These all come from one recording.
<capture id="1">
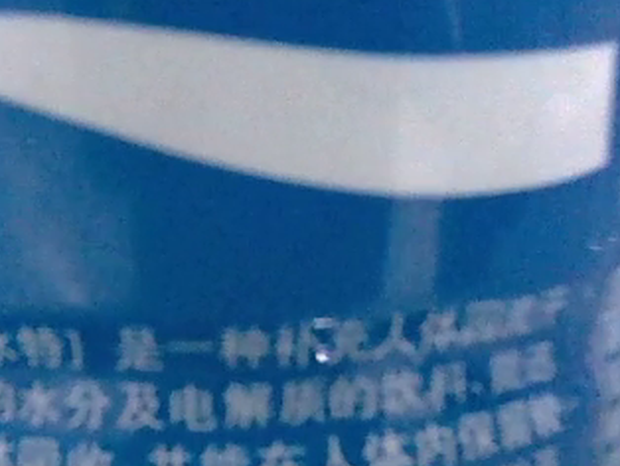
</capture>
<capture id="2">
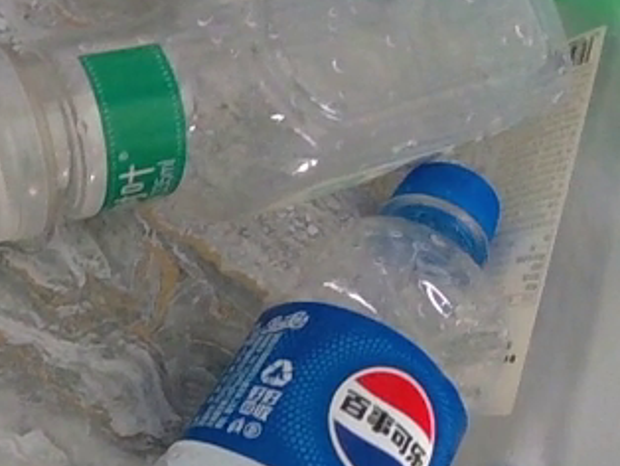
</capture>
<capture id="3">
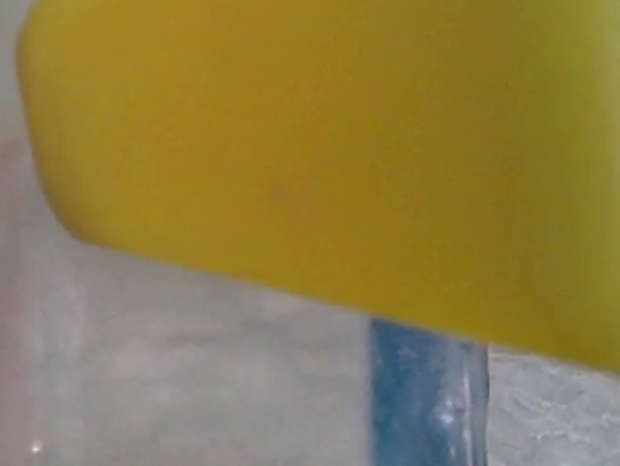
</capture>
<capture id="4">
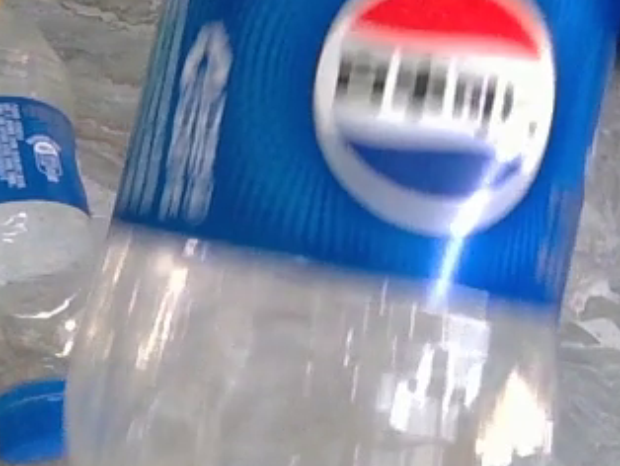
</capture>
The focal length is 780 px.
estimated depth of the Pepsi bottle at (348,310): 89 mm
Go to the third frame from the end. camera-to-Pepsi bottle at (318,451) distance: 151 mm
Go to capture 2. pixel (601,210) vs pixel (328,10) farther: pixel (601,210)
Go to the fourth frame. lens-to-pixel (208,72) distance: 92 mm
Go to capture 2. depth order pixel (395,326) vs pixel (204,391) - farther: pixel (204,391)
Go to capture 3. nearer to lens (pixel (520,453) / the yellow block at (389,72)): the yellow block at (389,72)
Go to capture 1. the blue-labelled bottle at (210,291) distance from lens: 48 mm
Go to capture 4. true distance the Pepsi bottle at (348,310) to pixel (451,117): 24 mm
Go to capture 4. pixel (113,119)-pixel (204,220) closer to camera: pixel (204,220)
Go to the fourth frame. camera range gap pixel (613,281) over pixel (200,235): 387 mm
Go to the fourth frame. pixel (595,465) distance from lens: 380 mm
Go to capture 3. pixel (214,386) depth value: 63 mm
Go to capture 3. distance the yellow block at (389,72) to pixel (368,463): 38 mm
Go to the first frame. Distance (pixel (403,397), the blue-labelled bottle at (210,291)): 15 mm
